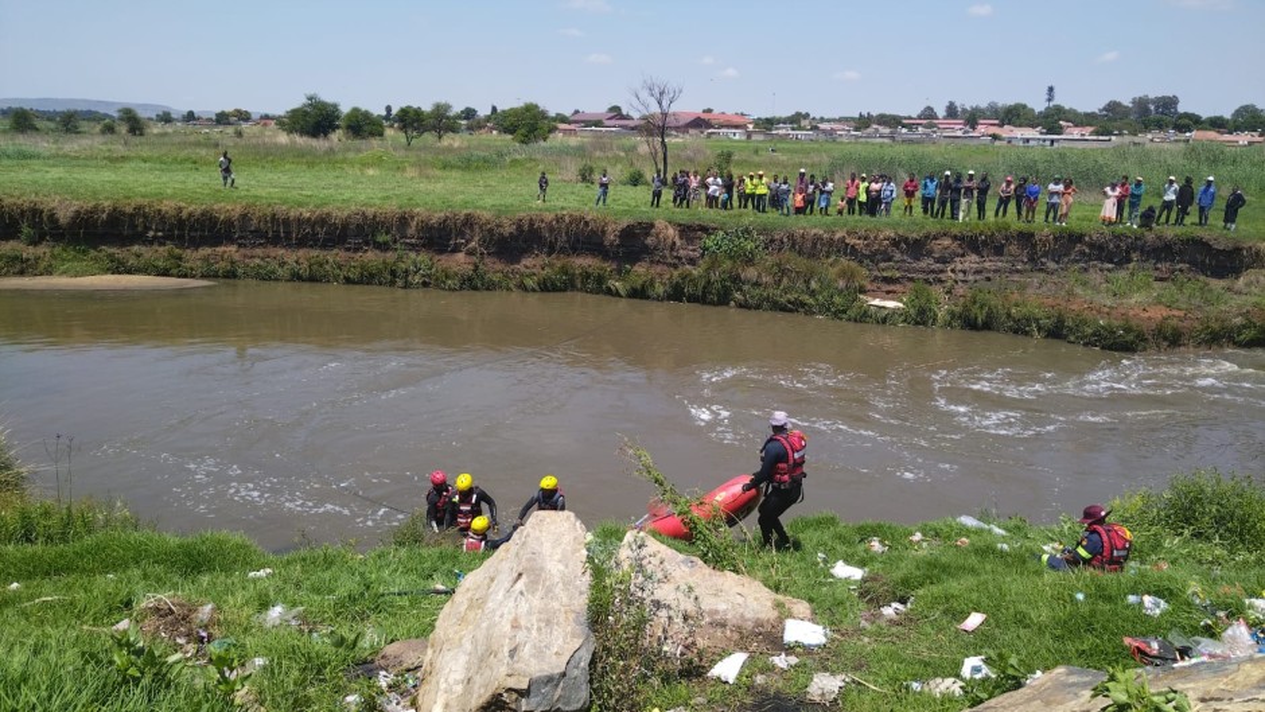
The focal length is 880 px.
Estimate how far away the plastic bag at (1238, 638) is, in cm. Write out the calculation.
Edges: (1237, 619), (1257, 655)
Real span ≈ 27.9 cm
Span in pixels = √((1257 - 1237)² + (655 - 619)²) = 41 px
Depth = focal length · real span / span in pixels = 880 · 27.9 / 41 = 598.8 cm
